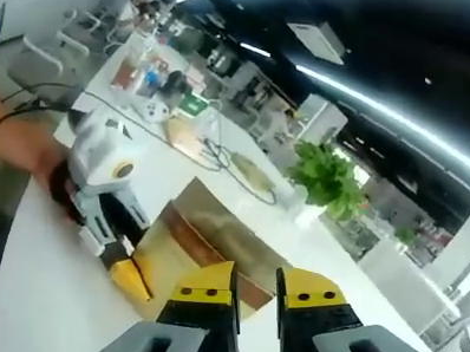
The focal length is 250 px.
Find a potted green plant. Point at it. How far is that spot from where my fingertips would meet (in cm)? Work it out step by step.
Where the fingertips would meet: at (287, 247), depth: about 12.8 cm
Potted green plant: at (321, 173), depth: about 87.5 cm
Ahead = object depth - fingertip depth = 87.5 - 12.8 = 74.7 cm
Right of the fingertips: about 18.6 cm
Down from the fingertips: about 4.4 cm
Distance = sqrt(ahead^2 + right^2 + down^2) = sqrt(74.7^2 + 18.6^2 + 4.4^2) = 77.1 cm
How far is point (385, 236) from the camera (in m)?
2.94
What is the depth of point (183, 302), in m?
0.08
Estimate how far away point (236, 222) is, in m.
0.20
